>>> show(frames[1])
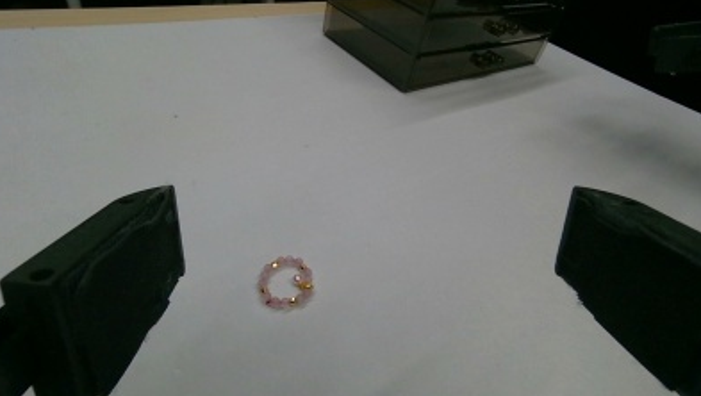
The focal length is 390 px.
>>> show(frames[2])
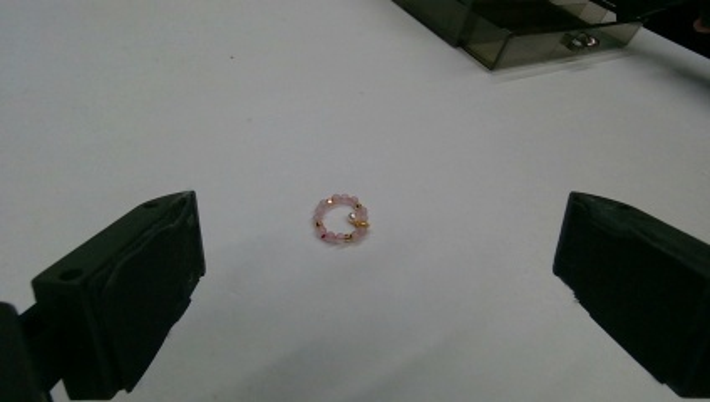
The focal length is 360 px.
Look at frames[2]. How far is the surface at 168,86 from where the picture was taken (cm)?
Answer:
21 centimeters.
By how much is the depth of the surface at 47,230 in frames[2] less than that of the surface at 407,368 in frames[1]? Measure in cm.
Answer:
3 centimeters.
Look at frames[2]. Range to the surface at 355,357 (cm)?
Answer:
13 centimeters.
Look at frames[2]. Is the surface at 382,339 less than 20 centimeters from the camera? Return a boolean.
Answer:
True
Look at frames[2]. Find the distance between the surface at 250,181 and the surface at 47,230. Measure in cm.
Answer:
8 centimeters.
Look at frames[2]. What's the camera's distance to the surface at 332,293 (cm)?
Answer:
14 centimeters.
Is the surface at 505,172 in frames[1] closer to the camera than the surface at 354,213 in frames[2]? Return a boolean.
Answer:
False
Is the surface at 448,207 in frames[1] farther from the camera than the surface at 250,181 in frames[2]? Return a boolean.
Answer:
True
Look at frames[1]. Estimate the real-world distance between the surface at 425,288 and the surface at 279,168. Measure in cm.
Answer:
11 centimeters.
